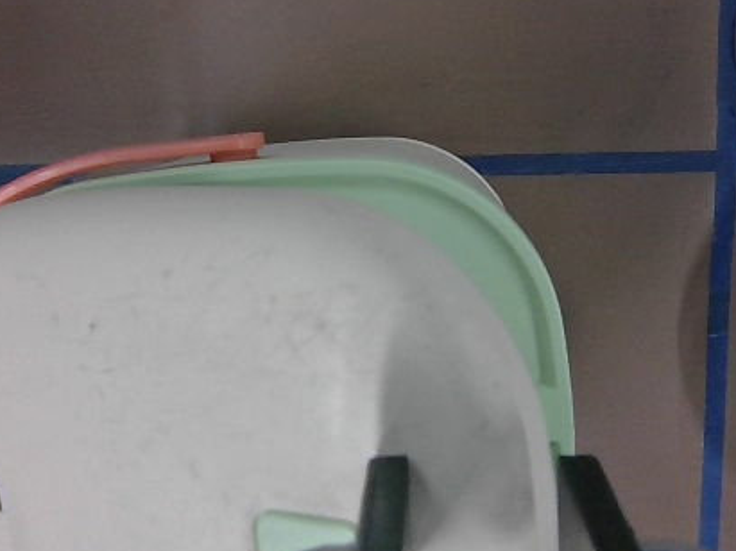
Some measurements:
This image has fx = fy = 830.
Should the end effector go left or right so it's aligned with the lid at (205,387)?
For the lid at (205,387), it's left.
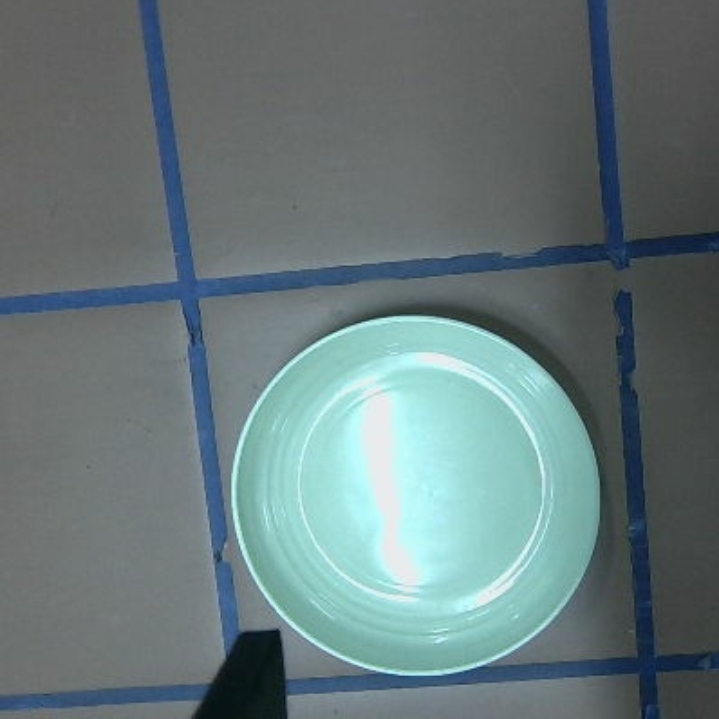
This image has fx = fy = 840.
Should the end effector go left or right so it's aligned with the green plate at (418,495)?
For the green plate at (418,495), it's left.
